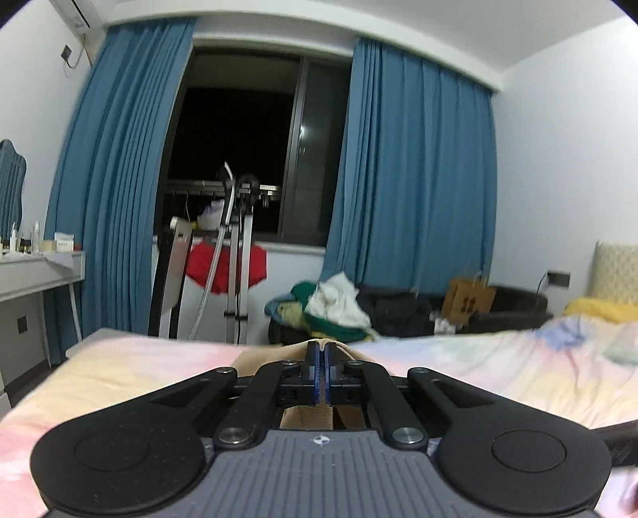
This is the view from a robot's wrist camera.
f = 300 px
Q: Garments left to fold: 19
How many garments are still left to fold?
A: 19 garments left
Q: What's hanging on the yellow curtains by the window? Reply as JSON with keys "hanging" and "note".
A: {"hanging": null, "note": "The curtains are blue, not yellow, and nothing is visibly hanging on them."}
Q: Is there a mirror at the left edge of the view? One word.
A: Yes
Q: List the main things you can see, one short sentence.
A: A bed with pastel bedding, a window with curtains, a white dressing table, a pile of clothes, a red cloth and a black gripper are in view.
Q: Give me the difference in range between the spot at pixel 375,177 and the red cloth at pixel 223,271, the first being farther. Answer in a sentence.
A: The gap is 1.4 ft.
